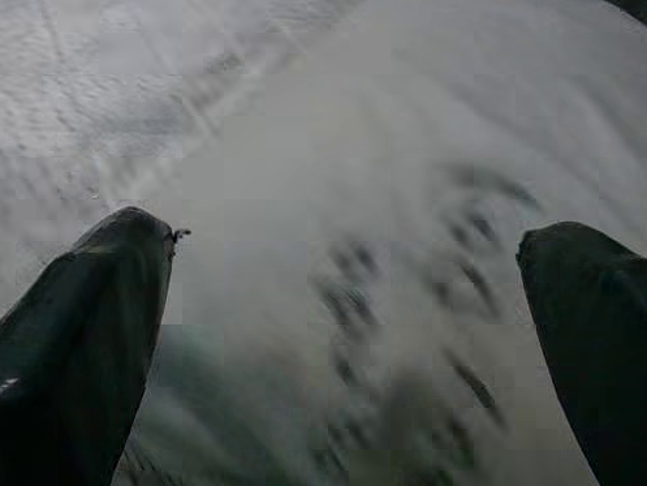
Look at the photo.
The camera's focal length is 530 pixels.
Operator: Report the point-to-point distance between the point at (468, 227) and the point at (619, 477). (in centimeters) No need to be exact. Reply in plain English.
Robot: Looks like 12 cm.
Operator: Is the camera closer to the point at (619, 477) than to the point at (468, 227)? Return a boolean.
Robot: True
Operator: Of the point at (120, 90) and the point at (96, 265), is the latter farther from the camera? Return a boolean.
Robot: False
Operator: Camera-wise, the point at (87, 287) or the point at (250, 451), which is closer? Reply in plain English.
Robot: Going with the point at (87, 287).
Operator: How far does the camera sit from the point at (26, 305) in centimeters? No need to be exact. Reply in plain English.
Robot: 7 cm or so.
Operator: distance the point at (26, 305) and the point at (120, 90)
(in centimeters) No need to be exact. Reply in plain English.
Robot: Looks like 45 cm.
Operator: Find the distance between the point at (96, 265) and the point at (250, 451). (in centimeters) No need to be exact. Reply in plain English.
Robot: Roughly 15 cm.
